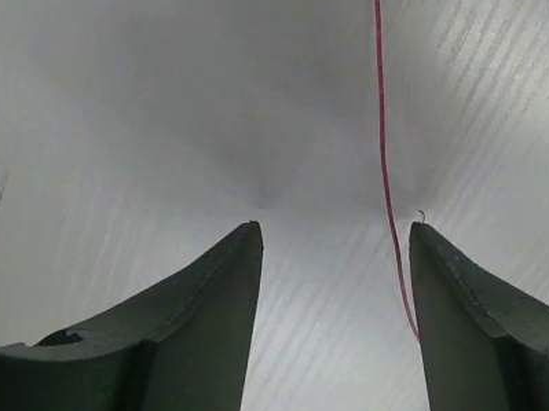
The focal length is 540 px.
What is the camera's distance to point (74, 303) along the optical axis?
18.2 centimetres

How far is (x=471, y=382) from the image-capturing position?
0.079 metres

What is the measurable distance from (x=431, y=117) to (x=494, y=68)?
21mm

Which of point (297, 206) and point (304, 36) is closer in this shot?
point (304, 36)

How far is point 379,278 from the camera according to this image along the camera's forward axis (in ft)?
0.542

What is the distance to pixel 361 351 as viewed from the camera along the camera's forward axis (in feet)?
0.587

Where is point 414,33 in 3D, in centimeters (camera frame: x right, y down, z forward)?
(3.6, -4.4, 13.2)

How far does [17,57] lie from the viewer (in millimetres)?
147

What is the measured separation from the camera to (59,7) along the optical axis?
0.140m

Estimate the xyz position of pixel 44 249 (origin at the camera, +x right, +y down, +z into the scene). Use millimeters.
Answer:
(-69, 13, 173)

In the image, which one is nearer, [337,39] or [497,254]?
[337,39]

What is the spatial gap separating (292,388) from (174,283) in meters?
0.101

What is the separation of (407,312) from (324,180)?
52mm

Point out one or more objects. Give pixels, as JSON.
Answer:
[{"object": "single red wire", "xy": [380, 84]}]

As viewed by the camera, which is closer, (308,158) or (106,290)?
(308,158)

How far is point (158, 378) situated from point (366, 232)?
9.8cm

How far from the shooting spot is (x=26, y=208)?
0.549 feet

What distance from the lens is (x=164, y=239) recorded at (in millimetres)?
167
